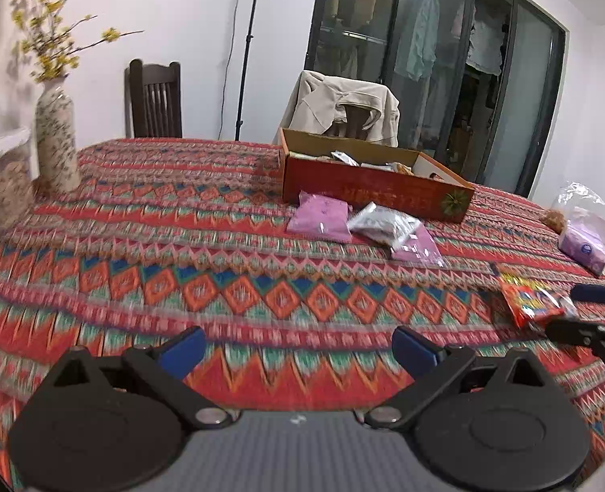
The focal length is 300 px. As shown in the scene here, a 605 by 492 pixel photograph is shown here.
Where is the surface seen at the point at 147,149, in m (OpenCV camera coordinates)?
(-0.348, -0.220, 0.587)

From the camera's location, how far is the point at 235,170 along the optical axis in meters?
0.52

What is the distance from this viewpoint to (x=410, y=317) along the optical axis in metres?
0.25

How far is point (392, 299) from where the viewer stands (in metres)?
0.27

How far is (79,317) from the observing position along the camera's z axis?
0.18m

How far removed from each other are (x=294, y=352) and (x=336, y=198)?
0.27 metres

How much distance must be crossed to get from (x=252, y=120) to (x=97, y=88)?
1.31m

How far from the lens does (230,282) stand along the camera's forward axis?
0.26 meters

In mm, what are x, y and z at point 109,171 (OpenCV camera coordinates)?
(-348, -138, 449)

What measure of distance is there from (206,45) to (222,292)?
57.61 inches

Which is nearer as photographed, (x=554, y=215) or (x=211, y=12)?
(x=554, y=215)

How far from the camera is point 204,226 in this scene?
33.5 cm

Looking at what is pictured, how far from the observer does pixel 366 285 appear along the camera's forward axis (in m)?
0.29

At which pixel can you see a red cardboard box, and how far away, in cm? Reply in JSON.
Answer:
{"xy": [374, 193], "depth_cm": 42.9}

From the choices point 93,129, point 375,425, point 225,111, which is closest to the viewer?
point 375,425

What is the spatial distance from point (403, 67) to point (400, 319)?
259.6cm

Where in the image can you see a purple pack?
(586, 245)

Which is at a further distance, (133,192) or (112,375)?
(133,192)

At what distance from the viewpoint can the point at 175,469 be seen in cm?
3.9

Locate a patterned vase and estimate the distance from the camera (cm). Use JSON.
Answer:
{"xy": [56, 145], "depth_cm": 31.5}
